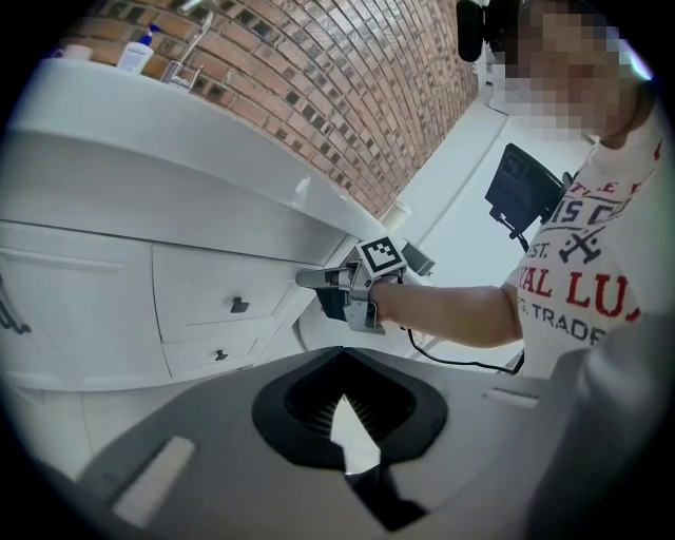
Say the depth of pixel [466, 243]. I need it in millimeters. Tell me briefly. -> Looks like 1131 mm.
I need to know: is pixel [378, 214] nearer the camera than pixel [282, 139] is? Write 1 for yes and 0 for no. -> 0
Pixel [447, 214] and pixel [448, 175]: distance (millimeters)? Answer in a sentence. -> It comes to 421 mm.
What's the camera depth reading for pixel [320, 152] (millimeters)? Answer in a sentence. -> I'd estimate 792 mm.
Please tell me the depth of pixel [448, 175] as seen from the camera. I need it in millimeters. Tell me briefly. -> Looks like 1227 mm.
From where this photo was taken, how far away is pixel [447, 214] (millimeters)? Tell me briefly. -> Depth: 1226 mm.
